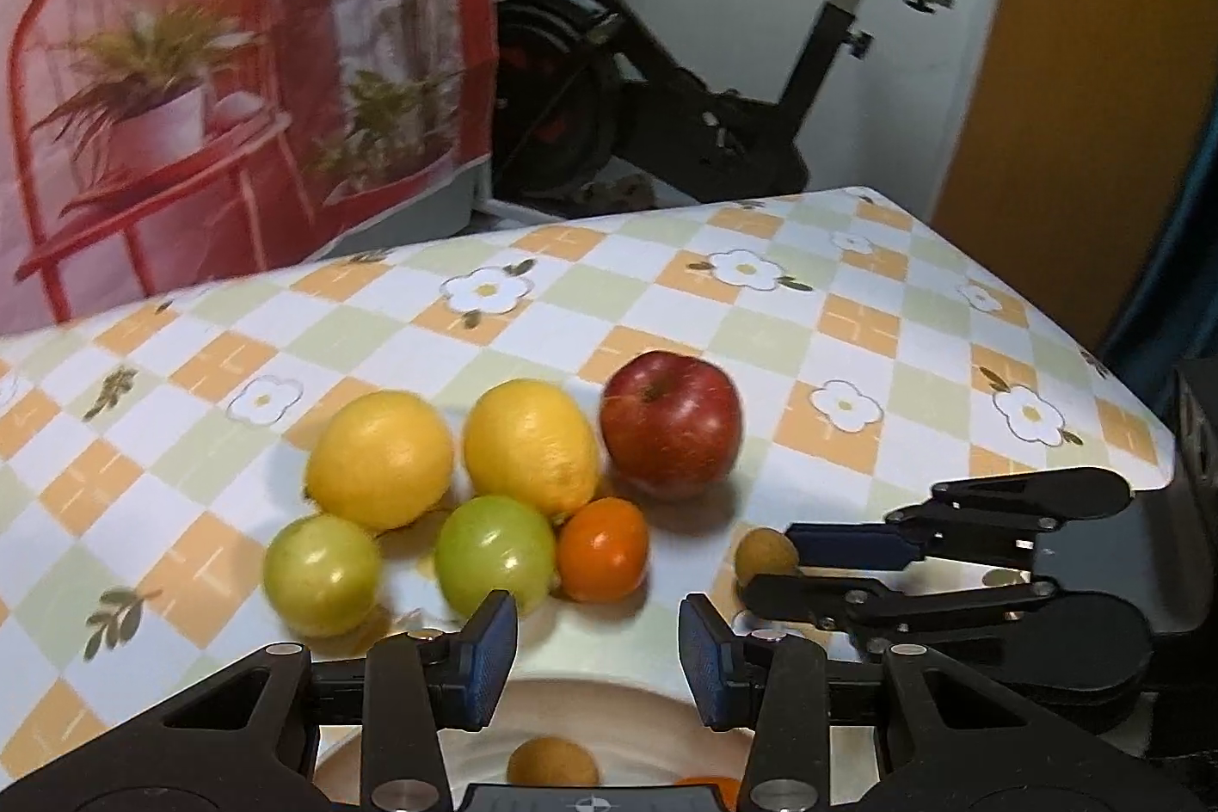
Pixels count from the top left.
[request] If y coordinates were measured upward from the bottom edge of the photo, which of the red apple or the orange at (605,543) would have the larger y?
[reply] the red apple
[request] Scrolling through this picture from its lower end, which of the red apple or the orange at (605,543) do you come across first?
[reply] the orange
